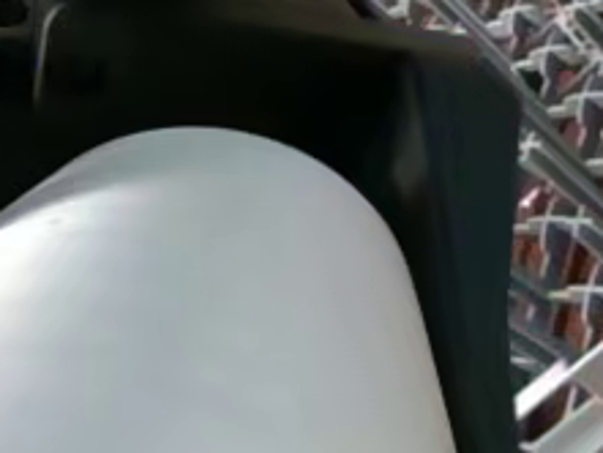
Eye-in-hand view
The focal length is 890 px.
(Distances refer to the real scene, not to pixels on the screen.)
[request] Distance, point (x=334, y=25) to point (x=448, y=337)?
[reply] 0.049 meters
[request] Which sits in front relative to the camera, point (x=571, y=162) or point (x=443, y=219)?
[reply] point (x=443, y=219)
[request] Quick one: depth of point (x=356, y=448)?
[reply] 0.072 meters
[request] Depth reading at point (x=421, y=167)?
[reply] 0.123 meters
[request] Is point (x=334, y=25) or is point (x=448, y=337) the farther one from the camera?
[reply] point (x=334, y=25)
[request] Find the distance between point (x=421, y=167) and point (x=197, y=23).
[reply] 0.036 meters
[request] what is distance of point (x=197, y=23) to the camera
[reply] 0.123 meters
[request] Point (x=443, y=219) to point (x=571, y=162), how far?
[reply] 0.327 meters
